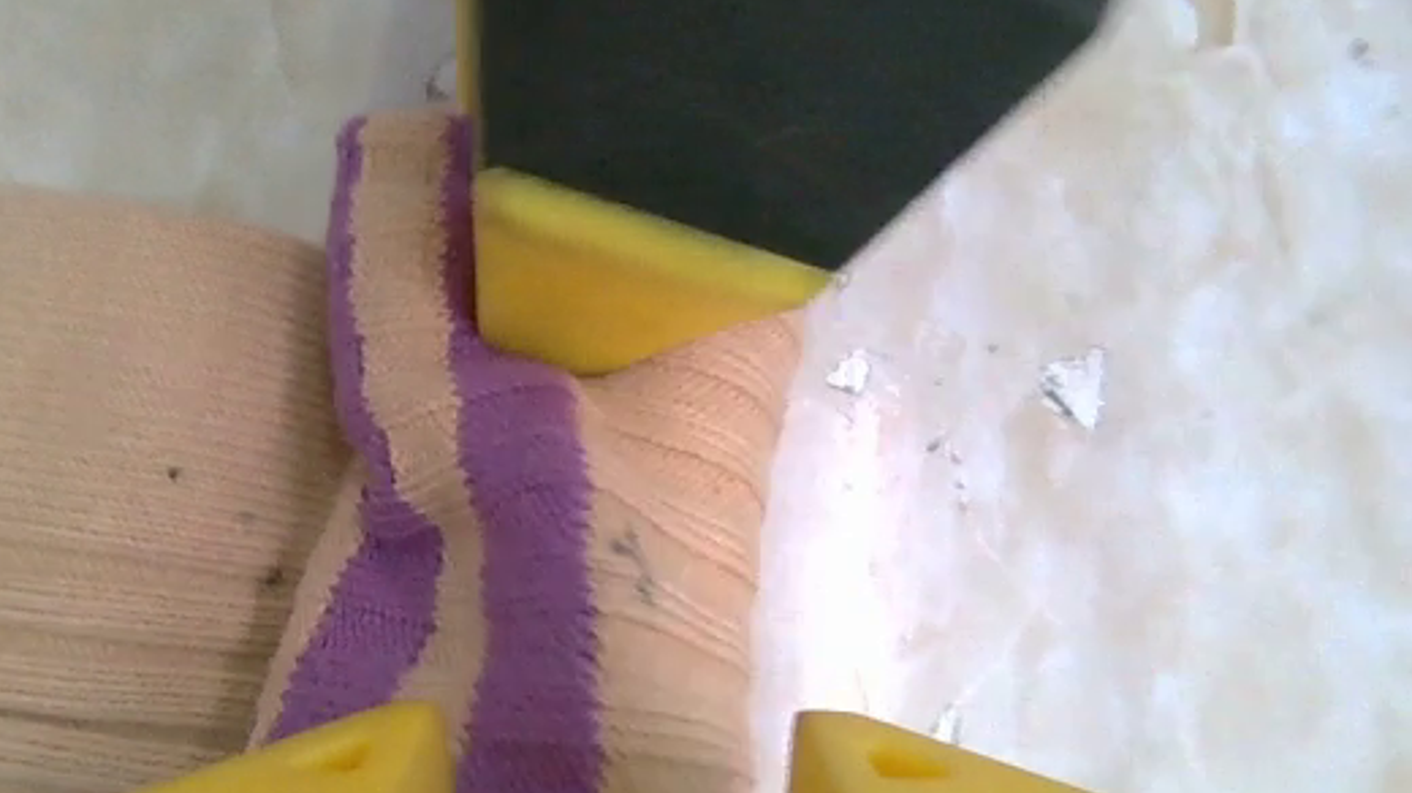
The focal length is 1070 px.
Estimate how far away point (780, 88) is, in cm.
8.7
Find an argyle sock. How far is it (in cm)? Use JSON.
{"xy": [536, 555], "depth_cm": 10.5}
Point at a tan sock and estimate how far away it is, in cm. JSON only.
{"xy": [52, 438], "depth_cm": 12.7}
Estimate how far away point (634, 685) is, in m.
0.100
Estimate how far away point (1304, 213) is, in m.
0.212
